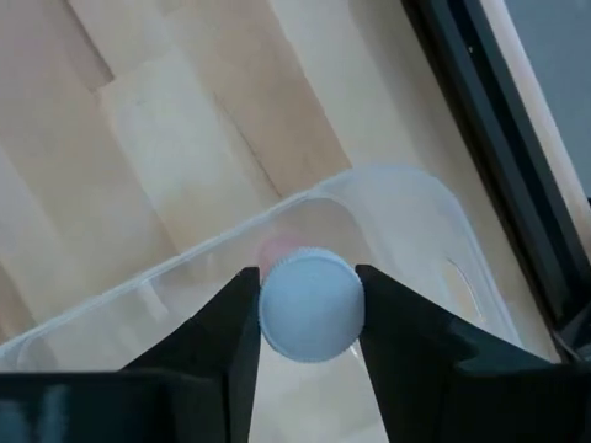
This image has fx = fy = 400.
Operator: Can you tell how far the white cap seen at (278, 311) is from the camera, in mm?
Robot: 92
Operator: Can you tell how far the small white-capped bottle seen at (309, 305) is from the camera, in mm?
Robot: 93
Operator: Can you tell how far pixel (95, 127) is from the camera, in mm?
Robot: 171
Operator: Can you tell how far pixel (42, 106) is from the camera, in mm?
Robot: 168
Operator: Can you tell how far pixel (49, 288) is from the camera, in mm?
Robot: 177
